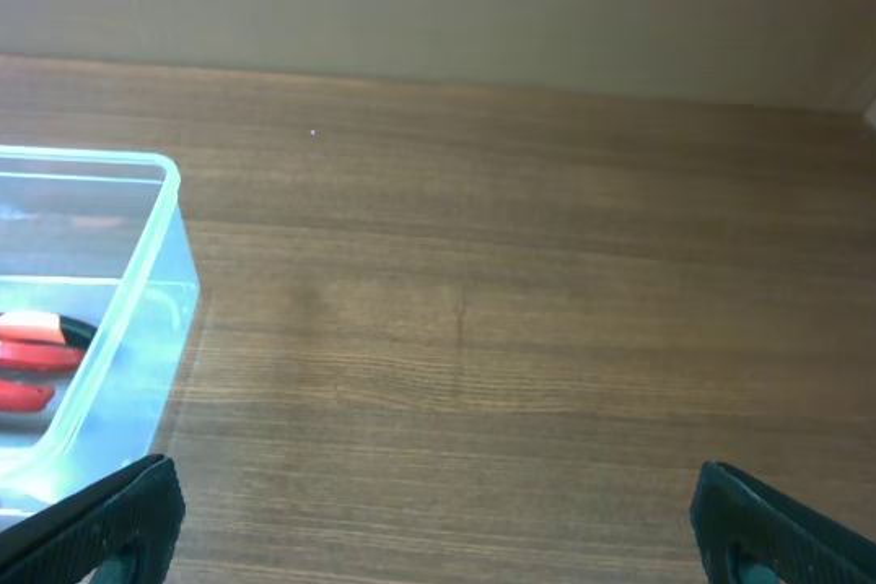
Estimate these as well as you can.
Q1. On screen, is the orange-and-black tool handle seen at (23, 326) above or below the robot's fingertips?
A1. above

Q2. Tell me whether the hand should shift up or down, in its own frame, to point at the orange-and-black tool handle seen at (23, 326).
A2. down

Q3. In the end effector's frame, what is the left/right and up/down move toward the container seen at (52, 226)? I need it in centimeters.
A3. left 23.9 centimeters and down 2.7 centimeters

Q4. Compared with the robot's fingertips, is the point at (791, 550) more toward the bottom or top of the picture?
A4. bottom

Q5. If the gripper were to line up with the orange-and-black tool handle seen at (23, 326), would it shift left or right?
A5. left

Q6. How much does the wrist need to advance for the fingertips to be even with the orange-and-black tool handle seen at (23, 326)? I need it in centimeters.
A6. 19.6 centimeters

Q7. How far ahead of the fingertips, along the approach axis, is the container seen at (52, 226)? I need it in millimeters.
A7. 237 millimeters

